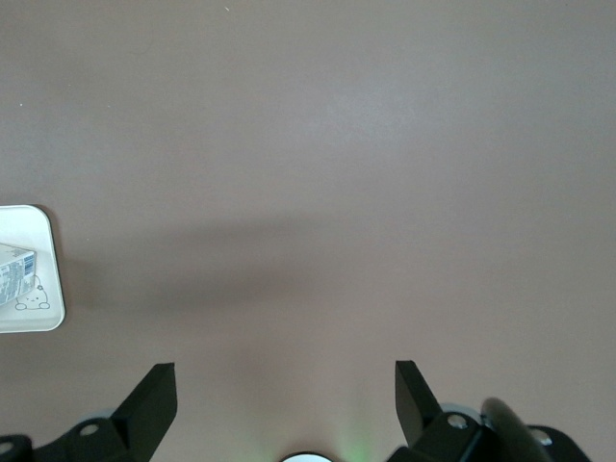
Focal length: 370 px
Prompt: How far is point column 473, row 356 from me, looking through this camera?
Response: It's 661 mm away.

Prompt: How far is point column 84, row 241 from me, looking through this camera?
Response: It's 622 mm away.

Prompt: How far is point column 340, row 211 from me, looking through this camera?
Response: It's 614 mm away.

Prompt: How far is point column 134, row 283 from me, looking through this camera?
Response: It's 635 mm away.

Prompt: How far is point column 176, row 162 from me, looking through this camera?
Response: It's 599 mm away.

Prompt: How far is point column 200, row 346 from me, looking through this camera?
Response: It's 656 mm away.

